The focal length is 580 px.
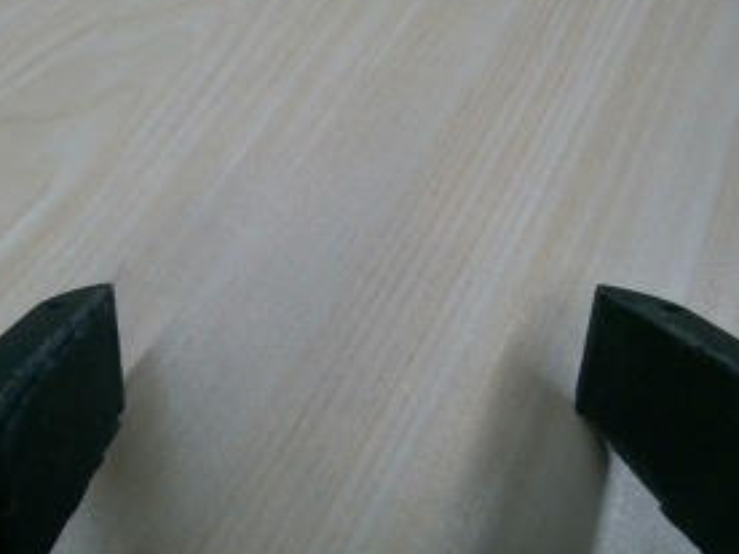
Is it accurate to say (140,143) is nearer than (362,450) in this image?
No

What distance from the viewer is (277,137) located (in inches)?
5.10

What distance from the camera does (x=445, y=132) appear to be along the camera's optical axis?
0.135 metres

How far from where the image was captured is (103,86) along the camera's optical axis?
132 millimetres

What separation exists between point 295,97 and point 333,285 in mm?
50

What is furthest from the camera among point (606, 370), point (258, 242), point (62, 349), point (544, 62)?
point (544, 62)

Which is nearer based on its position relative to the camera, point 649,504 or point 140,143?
point 649,504

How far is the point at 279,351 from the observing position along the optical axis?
106 mm

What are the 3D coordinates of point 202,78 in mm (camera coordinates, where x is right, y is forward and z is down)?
(-40, 136, -48)

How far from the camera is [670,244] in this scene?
0.126m

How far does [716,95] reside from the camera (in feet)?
0.488

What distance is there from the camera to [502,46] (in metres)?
0.150

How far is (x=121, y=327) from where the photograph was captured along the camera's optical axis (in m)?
0.105

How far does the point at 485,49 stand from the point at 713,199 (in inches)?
2.44

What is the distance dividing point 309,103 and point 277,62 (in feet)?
0.051

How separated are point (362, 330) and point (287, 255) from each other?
22 mm

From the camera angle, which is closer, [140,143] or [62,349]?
[62,349]

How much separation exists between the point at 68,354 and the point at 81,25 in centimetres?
11.0

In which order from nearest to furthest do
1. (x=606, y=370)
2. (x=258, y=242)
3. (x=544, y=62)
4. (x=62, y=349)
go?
1. (x=62, y=349)
2. (x=606, y=370)
3. (x=258, y=242)
4. (x=544, y=62)

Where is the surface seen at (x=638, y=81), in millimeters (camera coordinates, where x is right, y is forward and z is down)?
(64, 148, -47)

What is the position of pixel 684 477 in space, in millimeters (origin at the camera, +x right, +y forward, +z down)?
(39, 76, 25)

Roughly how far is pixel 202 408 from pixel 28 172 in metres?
0.067

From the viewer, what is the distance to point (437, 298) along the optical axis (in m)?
0.115
